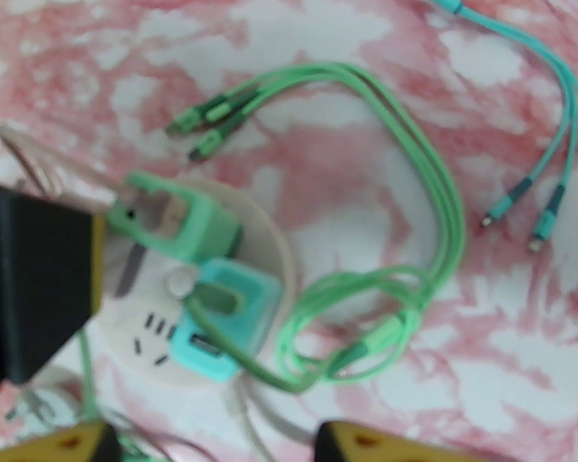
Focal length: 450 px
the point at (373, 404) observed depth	8 in.
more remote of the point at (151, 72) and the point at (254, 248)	The point at (151, 72).
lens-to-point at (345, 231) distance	9 in.
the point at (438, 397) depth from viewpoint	8 in.
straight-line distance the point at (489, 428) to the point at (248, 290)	6 in.
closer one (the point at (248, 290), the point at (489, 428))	The point at (248, 290).
